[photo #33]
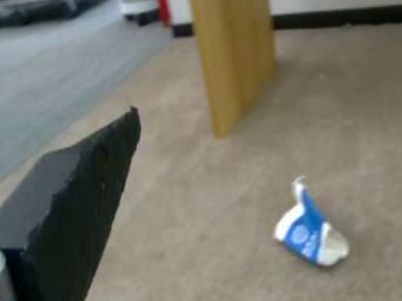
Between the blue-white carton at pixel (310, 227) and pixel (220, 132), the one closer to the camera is the blue-white carton at pixel (310, 227).
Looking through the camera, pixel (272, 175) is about 777 mm away.
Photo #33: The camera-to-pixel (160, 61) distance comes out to 1498 mm.
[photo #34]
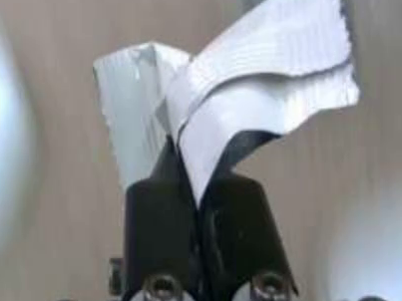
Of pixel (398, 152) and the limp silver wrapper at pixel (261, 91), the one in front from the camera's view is the limp silver wrapper at pixel (261, 91).
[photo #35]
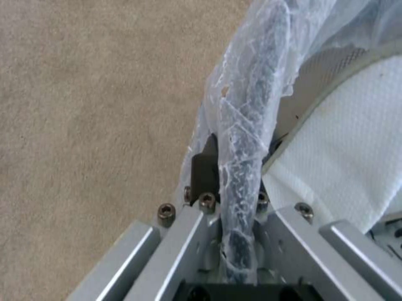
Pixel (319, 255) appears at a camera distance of 69 mm.
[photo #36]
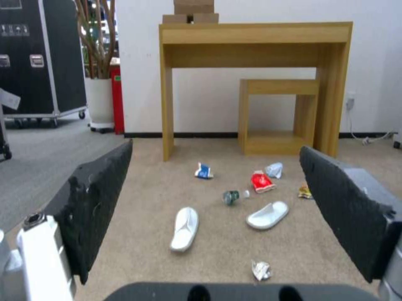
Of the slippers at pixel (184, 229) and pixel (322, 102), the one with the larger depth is pixel (322, 102).
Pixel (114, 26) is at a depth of 2196 mm.
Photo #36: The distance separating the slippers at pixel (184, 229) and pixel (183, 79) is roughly 1483 mm.
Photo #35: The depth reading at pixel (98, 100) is 417 mm.
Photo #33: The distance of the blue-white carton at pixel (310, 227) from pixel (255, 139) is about 331 mm.
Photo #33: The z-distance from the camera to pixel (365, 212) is 622 mm.
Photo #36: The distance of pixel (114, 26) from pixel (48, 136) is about 1202 mm.
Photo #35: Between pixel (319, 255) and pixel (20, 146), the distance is 458 mm.
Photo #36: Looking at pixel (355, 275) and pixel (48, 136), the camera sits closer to pixel (355, 275).
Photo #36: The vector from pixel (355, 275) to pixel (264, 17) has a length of 1808 mm.
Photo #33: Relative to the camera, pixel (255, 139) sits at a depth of 896 mm.
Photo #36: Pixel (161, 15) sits 2008 mm from the camera.
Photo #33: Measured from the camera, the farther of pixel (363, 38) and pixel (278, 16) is pixel (278, 16).
